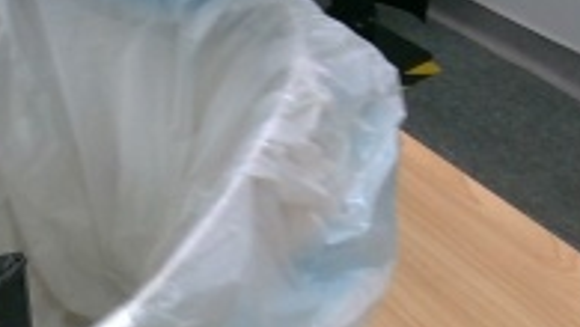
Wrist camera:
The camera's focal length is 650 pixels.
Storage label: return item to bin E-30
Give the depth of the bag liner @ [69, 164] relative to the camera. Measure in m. 0.309
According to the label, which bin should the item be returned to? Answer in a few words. Bin E-30
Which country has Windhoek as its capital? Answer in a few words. Namibia
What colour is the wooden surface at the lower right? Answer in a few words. Light brown
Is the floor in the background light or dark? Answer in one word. Dark
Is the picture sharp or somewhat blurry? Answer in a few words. Somewhat blurry
